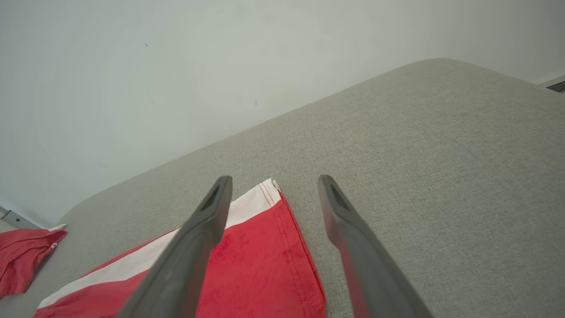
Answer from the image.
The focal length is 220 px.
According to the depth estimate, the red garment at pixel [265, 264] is 0.203 metres from the camera.
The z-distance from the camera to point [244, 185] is 0.306 metres.
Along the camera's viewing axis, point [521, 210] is 0.167 metres out.
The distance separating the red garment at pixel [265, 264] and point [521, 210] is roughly 0.224 metres.
